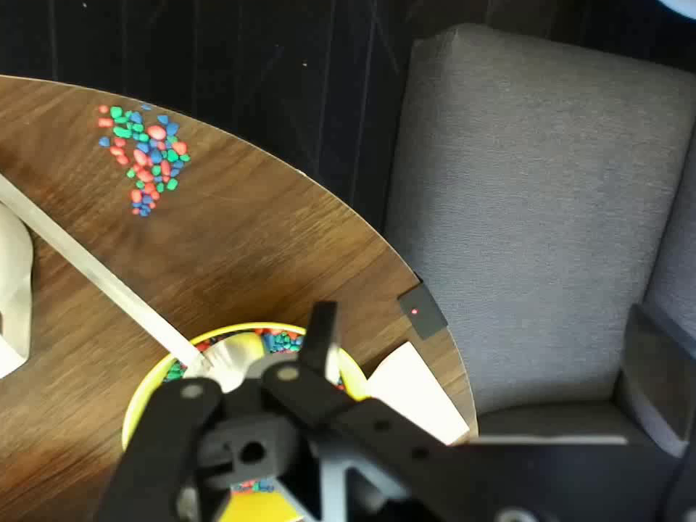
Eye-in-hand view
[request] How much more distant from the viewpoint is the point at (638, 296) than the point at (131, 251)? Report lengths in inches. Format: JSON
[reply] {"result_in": 37.1}
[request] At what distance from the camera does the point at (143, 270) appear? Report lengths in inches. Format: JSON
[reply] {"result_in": 15.8}
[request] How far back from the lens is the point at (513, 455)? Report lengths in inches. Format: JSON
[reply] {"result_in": 3.6}
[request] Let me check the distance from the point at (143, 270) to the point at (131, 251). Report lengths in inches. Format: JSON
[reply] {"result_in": 0.6}
